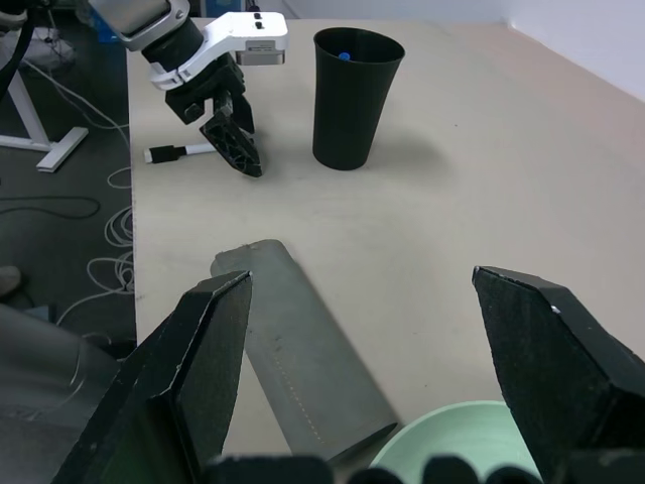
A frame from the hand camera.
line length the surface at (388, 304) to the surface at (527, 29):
82.6 cm
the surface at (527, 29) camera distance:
82.9 cm
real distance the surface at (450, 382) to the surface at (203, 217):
23.5 cm
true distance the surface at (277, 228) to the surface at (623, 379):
30.0 cm
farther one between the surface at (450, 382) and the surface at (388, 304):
the surface at (388, 304)
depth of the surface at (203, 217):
34.5 cm
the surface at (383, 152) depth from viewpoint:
44.5 cm
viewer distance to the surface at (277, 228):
34.6 cm
